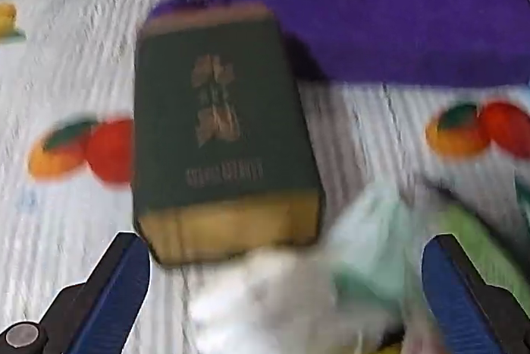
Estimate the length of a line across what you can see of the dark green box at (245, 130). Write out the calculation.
Real size ≈ 7.6 cm
Opposite edges: (133, 142), (306, 125)
Size in pixels = √((306 - 133)² + (142 - 125)²) = 174 px
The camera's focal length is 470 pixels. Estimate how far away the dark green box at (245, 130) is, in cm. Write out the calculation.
Depth = focal length · real size / size in pixels = 470 · 7.6 / 174 = 20.5 cm
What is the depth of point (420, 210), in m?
0.225
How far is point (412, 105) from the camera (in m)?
0.290
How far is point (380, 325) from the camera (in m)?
0.186
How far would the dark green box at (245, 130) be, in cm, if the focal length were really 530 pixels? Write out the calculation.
Depth = focal length · real size / size in pixels = 530 · 7.6 / 174 = 23.1 cm
